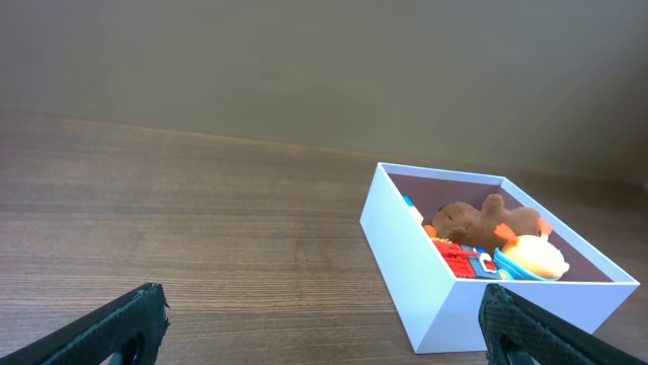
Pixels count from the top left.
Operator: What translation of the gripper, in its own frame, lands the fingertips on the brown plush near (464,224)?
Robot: 6.2 in right, 5.2 in down, 9.6 in forward
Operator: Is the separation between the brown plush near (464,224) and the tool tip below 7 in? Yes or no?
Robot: No
